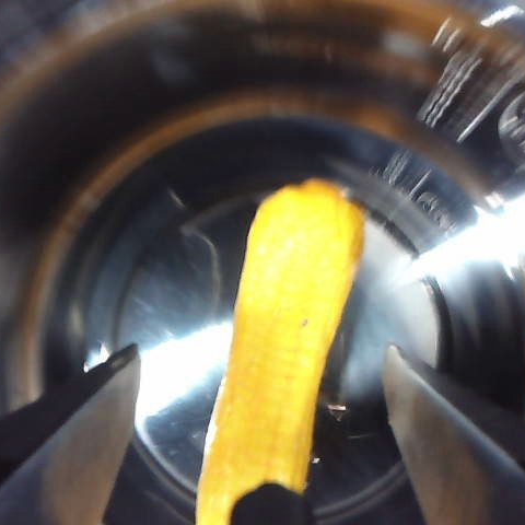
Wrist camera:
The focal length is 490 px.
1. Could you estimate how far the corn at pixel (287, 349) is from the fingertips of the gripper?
About 0.7 in
